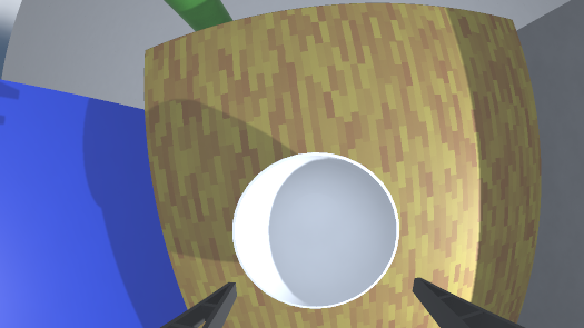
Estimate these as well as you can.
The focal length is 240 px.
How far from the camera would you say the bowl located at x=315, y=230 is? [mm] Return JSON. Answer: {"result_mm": 307}
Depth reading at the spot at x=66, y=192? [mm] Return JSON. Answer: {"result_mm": 355}
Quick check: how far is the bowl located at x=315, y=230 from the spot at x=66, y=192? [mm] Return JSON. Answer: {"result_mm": 518}
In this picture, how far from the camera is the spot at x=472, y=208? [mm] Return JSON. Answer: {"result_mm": 289}
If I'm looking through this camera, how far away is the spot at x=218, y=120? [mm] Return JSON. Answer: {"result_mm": 315}
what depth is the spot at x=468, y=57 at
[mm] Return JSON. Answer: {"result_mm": 277}
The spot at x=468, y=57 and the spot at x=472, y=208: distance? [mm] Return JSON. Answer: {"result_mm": 235}
